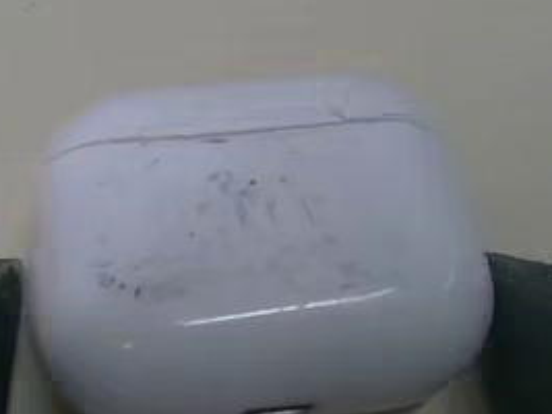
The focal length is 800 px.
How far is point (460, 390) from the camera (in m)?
0.099
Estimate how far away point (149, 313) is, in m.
0.082
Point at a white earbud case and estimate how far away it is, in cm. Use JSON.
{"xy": [259, 257], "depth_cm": 8.4}
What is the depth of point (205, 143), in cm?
9.3
